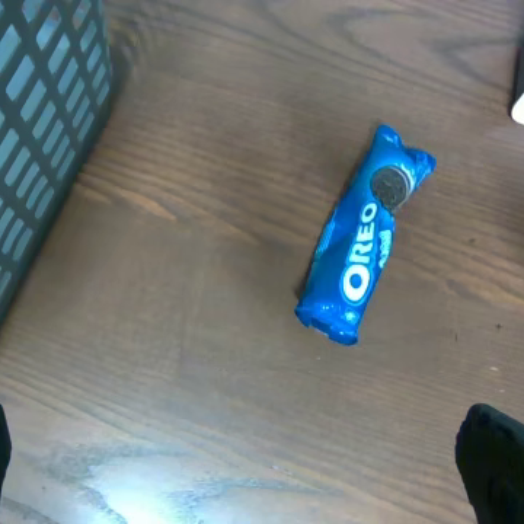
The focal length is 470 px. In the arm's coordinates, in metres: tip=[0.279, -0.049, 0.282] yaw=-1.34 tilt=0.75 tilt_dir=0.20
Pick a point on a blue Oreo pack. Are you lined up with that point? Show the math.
Blue Oreo pack: pixel (354, 246)
Where the gripper would land, going straight down: (215, 410)
Error right in the image ~ 0.110 m
Error up in the image ~ 0.130 m
Image right, in the arm's axes = (cos(yaw), sin(yaw)) = (cos(-1.34), sin(-1.34)) = (0.229, -0.973)
Image up, in the arm's axes = (-sin(yaw), cos(yaw)) = (0.973, 0.229)
Move = error right * image right + error up * image up = 0.110 * (0.229, -0.973) + 0.130 * (0.973, 0.229) = (0.152, -0.077) m
New position = tip + move = (0.279, -0.049) + (0.152, -0.077) = (0.431, -0.126) m
Distance to move = sqrt(0.152**2 + (-0.077)**2) = 0.170 m
Lined up (within 0.02 m)? 0.170 >= 0.02, so no
